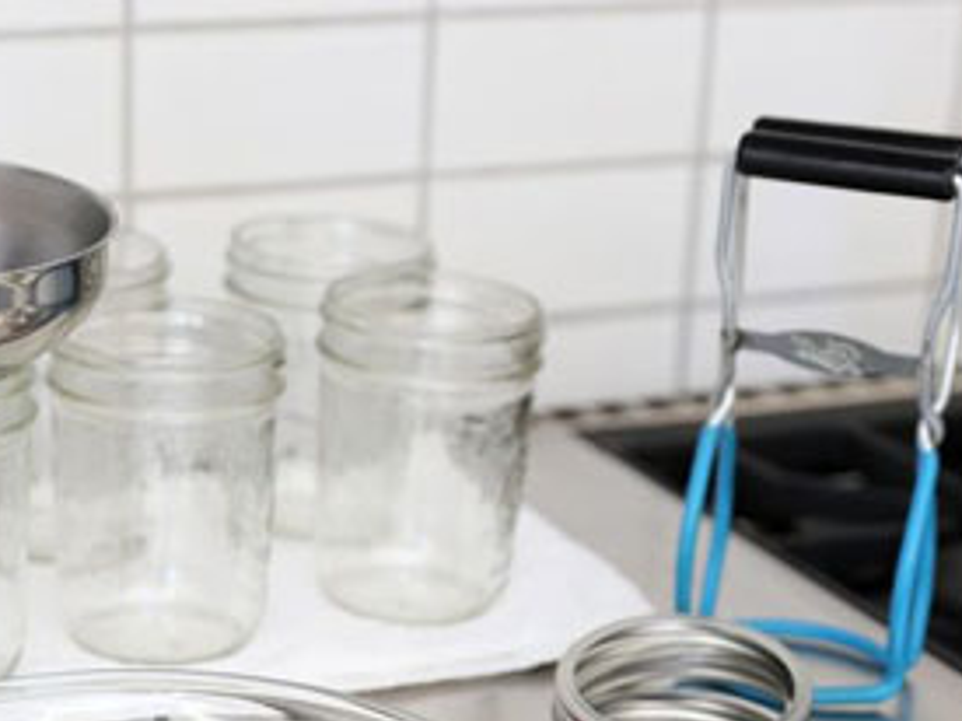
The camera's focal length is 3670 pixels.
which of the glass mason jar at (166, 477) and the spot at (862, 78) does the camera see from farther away spot at (862, 78)
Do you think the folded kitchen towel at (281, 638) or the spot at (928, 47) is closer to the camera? folded kitchen towel at (281, 638)
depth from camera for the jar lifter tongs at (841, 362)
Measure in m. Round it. 1.2
